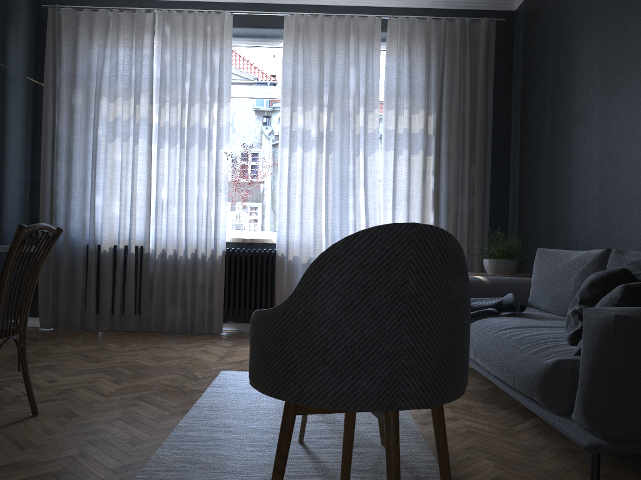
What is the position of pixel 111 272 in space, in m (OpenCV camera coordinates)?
(-1.80, 0.21, 4.79)

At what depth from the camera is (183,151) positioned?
4.74 m

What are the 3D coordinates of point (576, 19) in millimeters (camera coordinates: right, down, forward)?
(1734, -1557, 3754)

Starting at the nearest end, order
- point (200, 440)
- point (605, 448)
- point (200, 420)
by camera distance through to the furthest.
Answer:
point (605, 448) < point (200, 440) < point (200, 420)

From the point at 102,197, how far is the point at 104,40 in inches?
53.0

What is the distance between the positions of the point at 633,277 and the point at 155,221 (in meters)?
3.78

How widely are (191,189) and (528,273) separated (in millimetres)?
2885

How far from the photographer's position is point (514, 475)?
1869mm

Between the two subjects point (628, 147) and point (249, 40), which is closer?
point (628, 147)

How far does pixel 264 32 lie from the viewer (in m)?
5.06

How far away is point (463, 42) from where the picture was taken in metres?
4.79

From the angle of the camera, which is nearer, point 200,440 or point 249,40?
point 200,440

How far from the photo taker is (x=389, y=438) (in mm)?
1376

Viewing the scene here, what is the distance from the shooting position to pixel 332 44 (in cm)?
476

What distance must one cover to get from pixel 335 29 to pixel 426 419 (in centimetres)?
349

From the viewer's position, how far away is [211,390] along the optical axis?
285 centimetres

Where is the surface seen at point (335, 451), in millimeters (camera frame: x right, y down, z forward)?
(54, 744, 2034)

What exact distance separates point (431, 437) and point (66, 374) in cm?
210

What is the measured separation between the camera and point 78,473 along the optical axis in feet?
5.85

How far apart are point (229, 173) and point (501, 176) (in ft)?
8.11

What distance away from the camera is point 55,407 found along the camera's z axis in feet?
8.18

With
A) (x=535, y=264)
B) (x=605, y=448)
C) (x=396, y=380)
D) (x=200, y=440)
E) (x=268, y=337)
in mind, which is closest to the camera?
(x=396, y=380)

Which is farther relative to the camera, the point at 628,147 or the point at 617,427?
the point at 628,147
